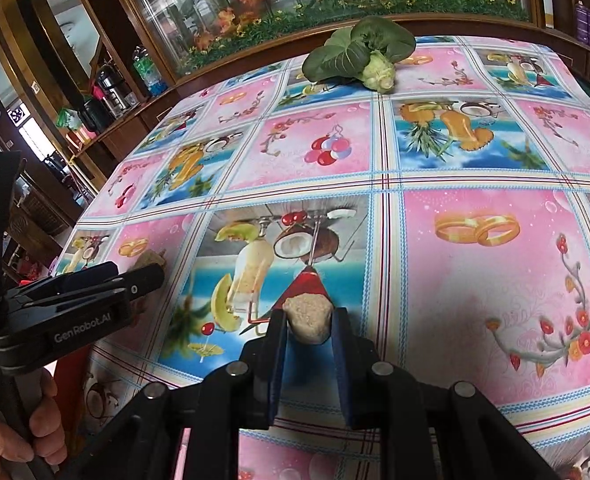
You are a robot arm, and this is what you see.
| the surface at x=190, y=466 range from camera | 3.9 centimetres. |
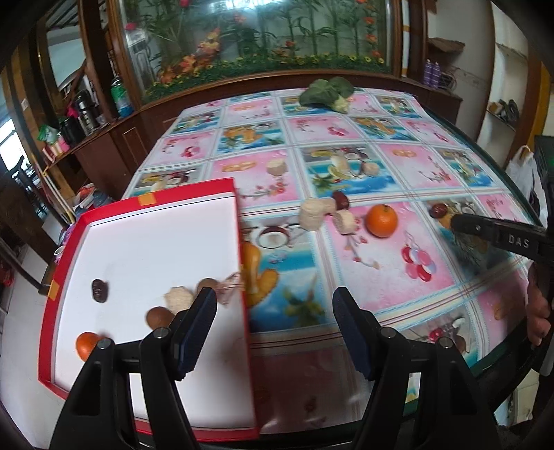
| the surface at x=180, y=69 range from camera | 93.1 centimetres. |
